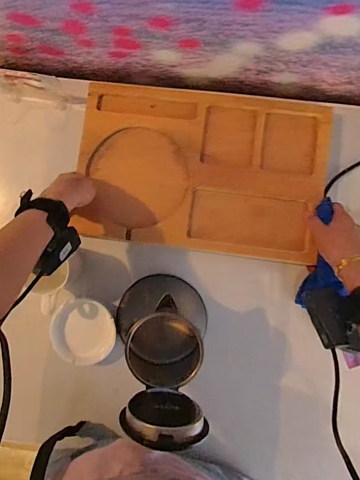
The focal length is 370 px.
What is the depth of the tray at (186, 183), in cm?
54.7
